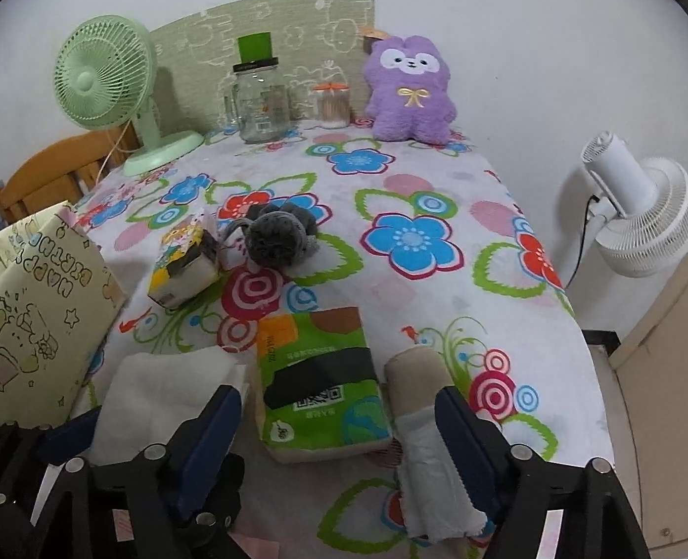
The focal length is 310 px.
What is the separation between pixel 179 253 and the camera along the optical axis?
192 mm

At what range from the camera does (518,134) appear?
0.50 meters

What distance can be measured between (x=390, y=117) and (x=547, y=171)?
0.41 meters

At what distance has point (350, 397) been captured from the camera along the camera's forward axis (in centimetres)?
12.0

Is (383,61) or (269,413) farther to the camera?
(383,61)

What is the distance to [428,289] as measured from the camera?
0.651 ft

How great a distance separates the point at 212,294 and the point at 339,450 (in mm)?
144

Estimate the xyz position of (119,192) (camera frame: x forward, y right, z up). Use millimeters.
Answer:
(388, -365, 154)

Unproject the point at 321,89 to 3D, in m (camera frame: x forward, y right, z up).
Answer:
(0.409, -0.033, 0.299)

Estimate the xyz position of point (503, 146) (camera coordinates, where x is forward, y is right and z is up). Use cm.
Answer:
(52.9, 33.0, 28.4)

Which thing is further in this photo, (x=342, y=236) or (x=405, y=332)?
(x=342, y=236)

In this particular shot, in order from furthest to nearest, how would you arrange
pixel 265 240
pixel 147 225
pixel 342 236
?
pixel 147 225, pixel 342 236, pixel 265 240

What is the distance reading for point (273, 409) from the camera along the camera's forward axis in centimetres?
12.3

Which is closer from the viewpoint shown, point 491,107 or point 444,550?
point 444,550

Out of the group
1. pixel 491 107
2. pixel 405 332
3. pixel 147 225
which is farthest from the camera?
pixel 491 107

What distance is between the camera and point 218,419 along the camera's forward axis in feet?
0.28

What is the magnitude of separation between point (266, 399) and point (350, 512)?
65 mm

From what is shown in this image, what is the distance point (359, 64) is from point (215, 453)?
23.60 inches

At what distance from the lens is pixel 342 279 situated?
0.681 ft

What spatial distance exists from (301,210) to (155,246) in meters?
0.16

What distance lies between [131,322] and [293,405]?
6.05 inches

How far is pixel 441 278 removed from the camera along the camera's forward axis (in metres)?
0.21

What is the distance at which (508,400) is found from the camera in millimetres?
137
